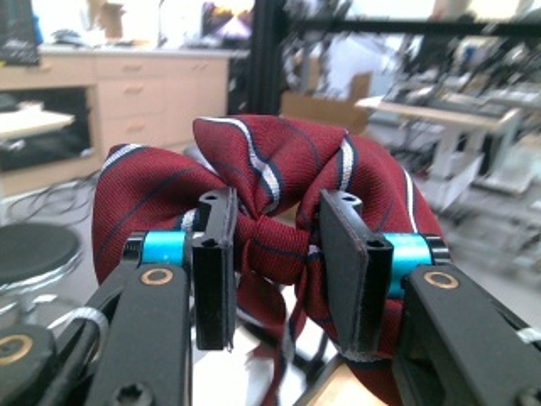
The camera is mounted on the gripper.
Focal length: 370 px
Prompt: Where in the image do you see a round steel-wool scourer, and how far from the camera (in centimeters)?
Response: Not visible

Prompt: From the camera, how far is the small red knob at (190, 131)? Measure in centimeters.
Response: Not in frame

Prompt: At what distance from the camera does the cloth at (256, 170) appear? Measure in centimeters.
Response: 12

